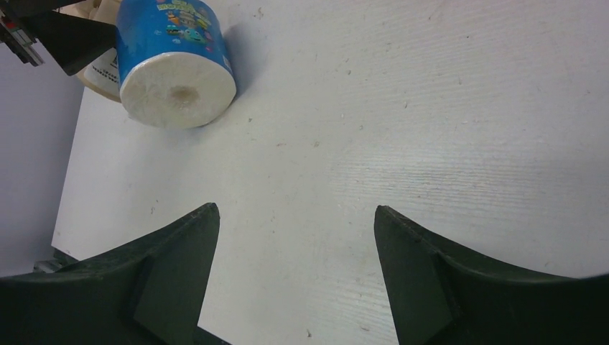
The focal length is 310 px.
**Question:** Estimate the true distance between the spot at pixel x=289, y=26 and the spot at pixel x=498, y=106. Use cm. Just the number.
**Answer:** 21.5

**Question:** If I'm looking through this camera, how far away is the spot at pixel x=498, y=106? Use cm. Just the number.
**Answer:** 19.6

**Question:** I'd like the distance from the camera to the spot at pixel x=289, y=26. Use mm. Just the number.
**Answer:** 320

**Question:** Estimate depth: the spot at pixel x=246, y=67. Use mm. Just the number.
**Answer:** 350

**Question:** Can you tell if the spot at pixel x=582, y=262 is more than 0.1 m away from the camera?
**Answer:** yes

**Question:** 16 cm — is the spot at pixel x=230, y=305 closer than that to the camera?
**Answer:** no

